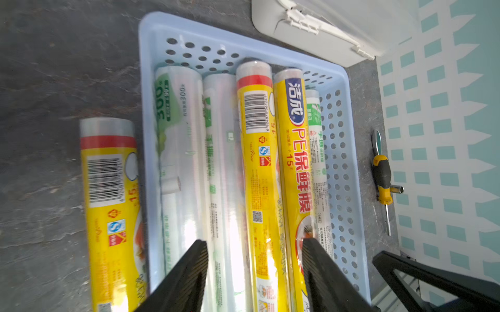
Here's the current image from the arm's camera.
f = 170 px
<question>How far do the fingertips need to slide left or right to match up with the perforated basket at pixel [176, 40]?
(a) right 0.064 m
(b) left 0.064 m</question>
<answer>(b)</answer>
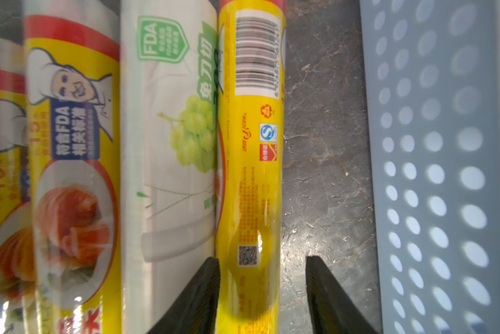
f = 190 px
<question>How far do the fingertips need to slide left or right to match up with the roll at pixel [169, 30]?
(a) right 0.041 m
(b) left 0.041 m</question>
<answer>(b)</answer>
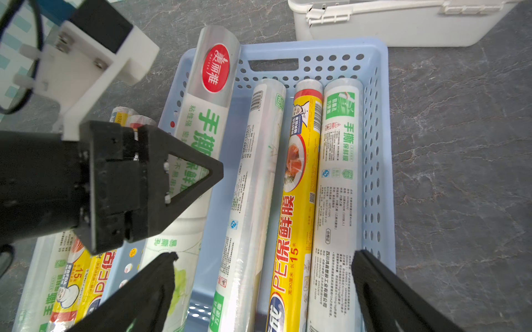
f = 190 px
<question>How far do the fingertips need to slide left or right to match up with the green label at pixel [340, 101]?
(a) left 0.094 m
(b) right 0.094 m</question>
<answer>(b)</answer>
